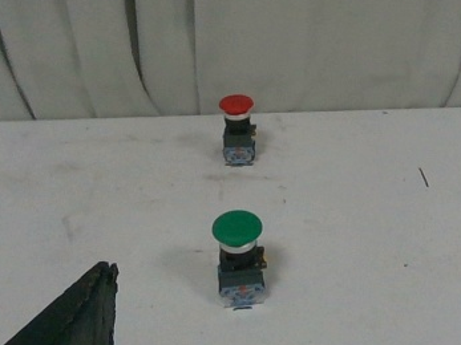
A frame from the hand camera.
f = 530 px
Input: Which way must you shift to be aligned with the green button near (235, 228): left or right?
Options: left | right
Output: left
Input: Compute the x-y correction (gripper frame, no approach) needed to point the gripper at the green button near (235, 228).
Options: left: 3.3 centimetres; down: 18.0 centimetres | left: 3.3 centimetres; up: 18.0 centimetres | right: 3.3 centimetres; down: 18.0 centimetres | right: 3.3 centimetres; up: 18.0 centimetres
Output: left: 3.3 centimetres; down: 18.0 centimetres
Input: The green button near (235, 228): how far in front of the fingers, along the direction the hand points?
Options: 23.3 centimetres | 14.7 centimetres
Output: 23.3 centimetres
